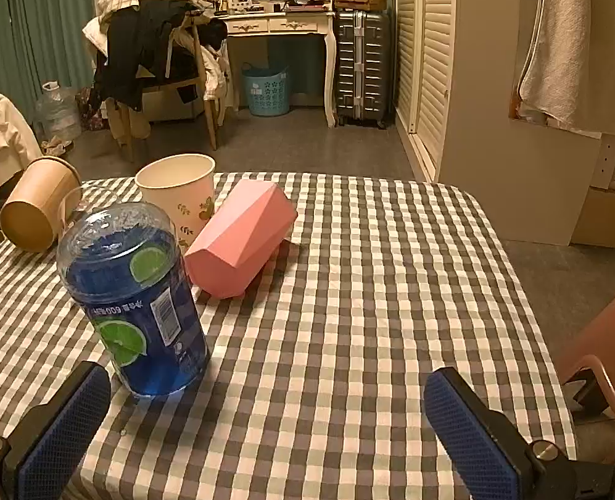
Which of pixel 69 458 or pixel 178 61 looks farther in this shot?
pixel 178 61

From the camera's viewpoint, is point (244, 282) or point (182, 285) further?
point (244, 282)

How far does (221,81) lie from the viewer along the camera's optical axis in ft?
5.783

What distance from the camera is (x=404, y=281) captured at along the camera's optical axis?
1.029 ft

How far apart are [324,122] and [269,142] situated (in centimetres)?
47.5

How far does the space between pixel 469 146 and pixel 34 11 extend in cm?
363.5

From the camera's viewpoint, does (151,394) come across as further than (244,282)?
No

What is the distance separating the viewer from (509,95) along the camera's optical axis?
0.973 metres

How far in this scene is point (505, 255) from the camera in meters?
0.347

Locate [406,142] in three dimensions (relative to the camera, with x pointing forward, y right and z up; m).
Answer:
(1.879, 0.522, 0.552)

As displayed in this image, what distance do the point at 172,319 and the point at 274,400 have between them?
3.20 inches

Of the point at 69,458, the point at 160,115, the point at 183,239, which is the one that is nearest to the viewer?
the point at 69,458

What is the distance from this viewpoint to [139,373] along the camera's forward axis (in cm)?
20.4

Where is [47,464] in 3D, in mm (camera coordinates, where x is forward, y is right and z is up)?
(59, -56, -47)

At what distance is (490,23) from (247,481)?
1173 mm

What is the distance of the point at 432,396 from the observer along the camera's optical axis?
101mm

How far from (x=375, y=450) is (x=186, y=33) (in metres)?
1.836

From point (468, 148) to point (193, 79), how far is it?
133.6cm

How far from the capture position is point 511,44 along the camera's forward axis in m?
0.881

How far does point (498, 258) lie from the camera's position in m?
0.341

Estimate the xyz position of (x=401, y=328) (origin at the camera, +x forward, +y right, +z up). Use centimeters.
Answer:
(27.3, 7.0, -5.7)

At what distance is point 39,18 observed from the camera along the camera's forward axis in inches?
90.42

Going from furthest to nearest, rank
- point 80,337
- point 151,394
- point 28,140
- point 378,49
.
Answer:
point 378,49, point 28,140, point 80,337, point 151,394
